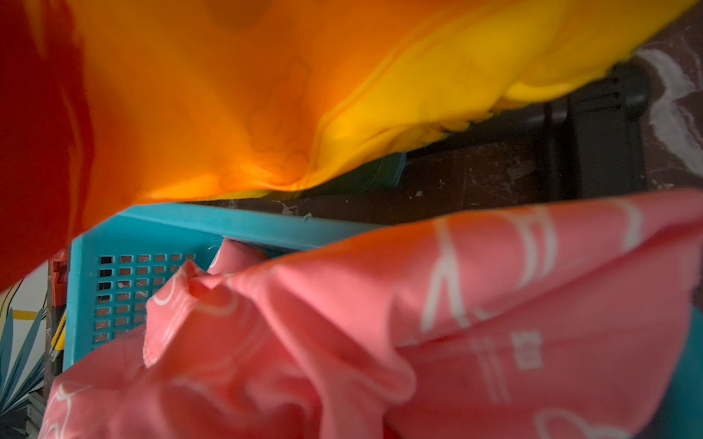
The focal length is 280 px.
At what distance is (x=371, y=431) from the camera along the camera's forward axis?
0.240 feet

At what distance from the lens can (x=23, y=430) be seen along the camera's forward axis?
20.23 inches

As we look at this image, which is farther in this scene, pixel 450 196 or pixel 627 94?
pixel 450 196

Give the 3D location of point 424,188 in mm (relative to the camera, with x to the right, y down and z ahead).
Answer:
(50, -20, 205)

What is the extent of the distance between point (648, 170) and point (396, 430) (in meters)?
0.180

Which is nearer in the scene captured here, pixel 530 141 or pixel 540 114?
pixel 540 114

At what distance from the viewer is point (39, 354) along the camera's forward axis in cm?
53.1

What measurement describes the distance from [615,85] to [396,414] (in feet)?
0.510

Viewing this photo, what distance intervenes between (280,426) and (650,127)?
8.39 inches

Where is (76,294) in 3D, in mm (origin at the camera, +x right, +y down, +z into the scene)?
(-229, 58, 220)

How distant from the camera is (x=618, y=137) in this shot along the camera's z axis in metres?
0.131

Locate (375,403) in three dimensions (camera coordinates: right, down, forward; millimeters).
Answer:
(6, 46, 76)

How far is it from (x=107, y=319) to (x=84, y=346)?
0.93 inches

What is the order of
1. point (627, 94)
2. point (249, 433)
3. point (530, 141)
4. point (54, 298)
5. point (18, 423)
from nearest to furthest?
point (249, 433) → point (627, 94) → point (530, 141) → point (54, 298) → point (18, 423)

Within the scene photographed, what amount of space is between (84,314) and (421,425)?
284mm

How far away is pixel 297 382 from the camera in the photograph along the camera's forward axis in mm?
81

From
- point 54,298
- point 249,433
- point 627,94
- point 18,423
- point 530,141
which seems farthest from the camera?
point 18,423

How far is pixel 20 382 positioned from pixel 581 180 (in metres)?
0.897

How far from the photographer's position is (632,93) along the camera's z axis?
0.430ft

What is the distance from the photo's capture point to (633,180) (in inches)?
5.15

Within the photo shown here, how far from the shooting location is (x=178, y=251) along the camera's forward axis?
0.277m

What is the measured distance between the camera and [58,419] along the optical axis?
0.147 m
